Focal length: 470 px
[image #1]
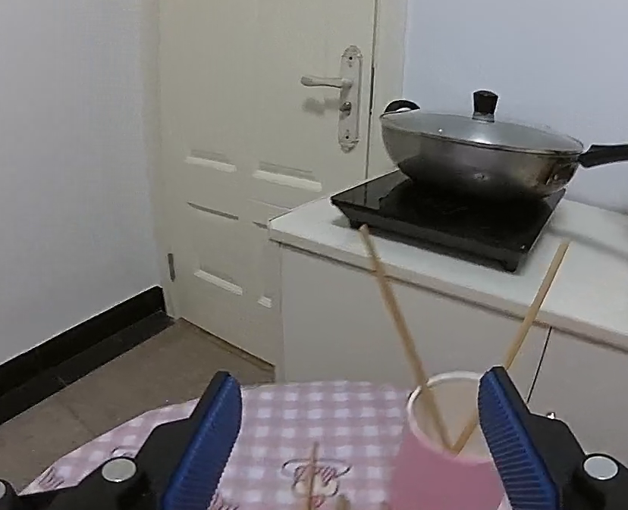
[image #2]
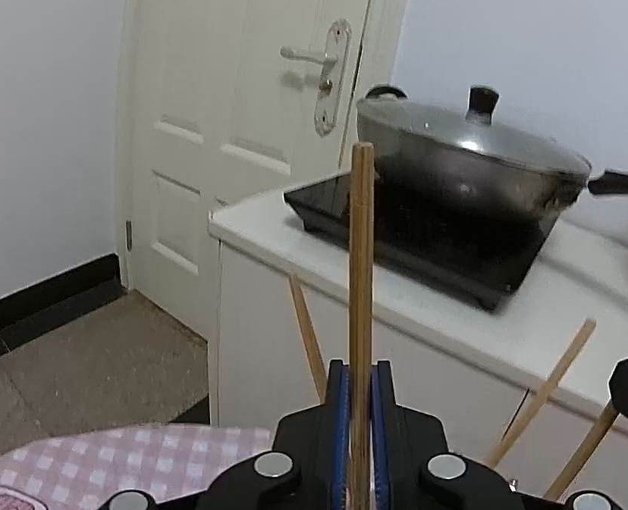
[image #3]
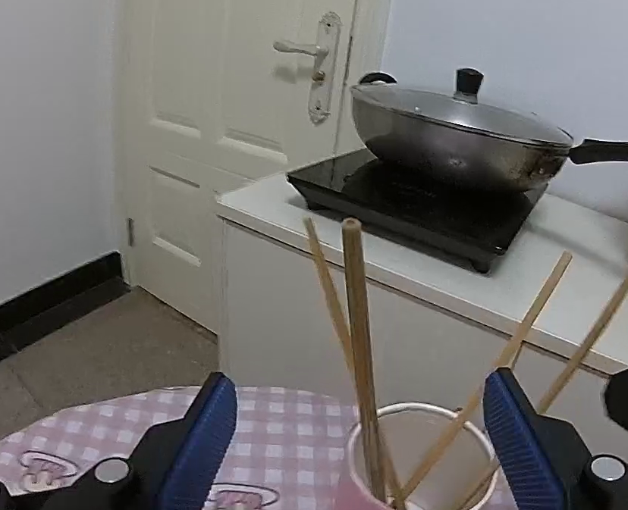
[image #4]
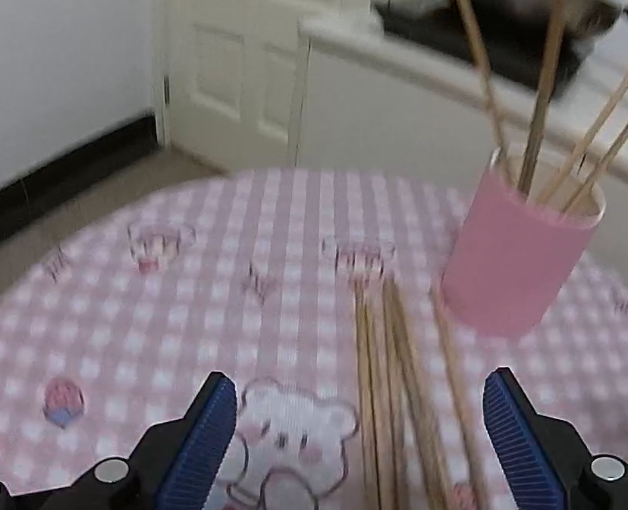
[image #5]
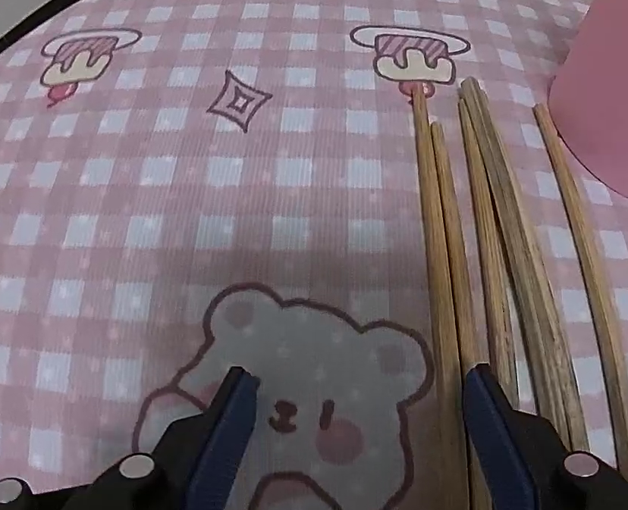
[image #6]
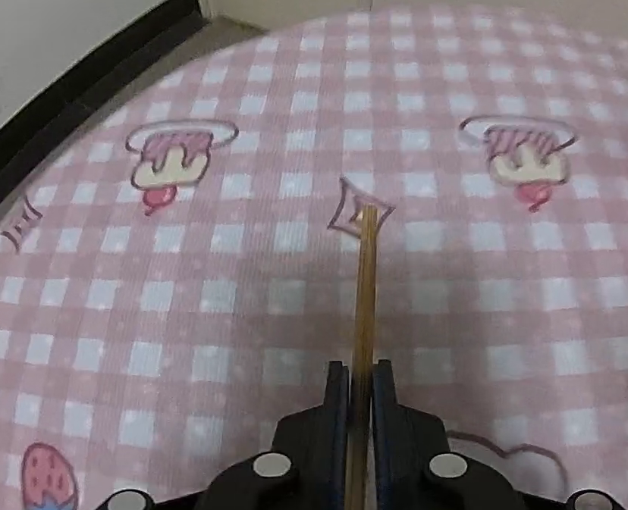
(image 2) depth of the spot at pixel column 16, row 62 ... 1094mm
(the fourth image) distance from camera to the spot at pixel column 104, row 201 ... 1462mm
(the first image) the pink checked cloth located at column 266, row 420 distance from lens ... 407mm
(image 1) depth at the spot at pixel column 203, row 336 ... 1730mm
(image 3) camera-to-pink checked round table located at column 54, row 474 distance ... 285mm
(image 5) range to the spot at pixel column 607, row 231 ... 153mm
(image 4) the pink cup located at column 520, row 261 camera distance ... 257mm
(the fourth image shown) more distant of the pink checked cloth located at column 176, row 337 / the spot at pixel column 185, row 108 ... the spot at pixel column 185, row 108
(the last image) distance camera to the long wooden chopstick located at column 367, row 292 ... 142mm
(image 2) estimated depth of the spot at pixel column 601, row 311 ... 477mm
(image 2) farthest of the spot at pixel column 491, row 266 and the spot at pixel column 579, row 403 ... the spot at pixel column 491, row 266
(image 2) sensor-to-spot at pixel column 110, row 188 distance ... 1565mm
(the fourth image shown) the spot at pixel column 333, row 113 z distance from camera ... 617mm
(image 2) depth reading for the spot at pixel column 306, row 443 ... 88mm
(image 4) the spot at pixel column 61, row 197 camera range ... 1452mm
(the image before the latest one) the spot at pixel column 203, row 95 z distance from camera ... 174mm
